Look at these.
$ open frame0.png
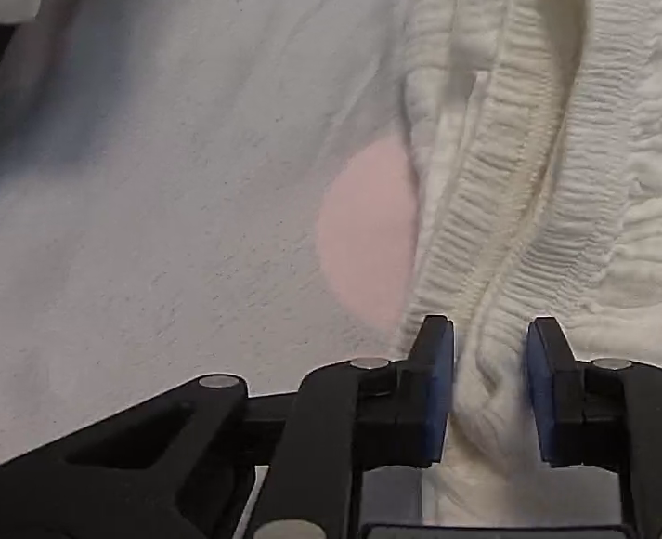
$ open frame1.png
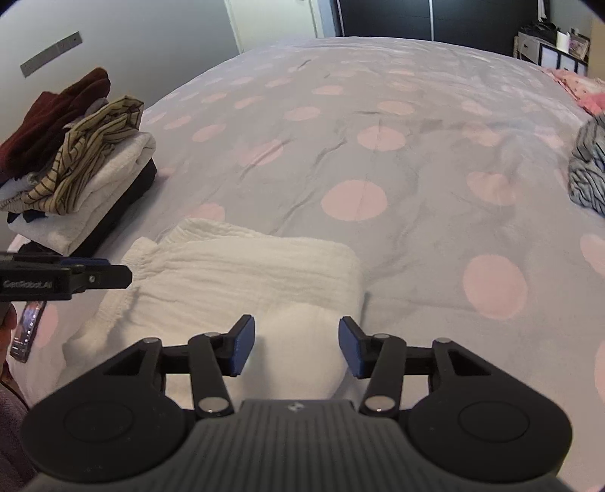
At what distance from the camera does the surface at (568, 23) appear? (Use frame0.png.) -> 14.5 cm
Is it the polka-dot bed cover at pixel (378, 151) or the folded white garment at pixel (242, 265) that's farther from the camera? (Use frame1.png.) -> The polka-dot bed cover
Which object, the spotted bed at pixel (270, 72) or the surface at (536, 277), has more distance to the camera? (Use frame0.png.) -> The spotted bed at pixel (270, 72)
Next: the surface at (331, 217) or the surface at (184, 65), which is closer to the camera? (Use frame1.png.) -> The surface at (331, 217)
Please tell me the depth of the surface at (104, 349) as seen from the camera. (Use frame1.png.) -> 17.5 cm
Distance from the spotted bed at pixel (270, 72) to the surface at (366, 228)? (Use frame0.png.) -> 6.2 cm
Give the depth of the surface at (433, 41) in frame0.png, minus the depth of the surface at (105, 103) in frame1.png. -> -11.0 cm
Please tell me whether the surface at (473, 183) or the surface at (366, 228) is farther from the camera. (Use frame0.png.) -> The surface at (366, 228)
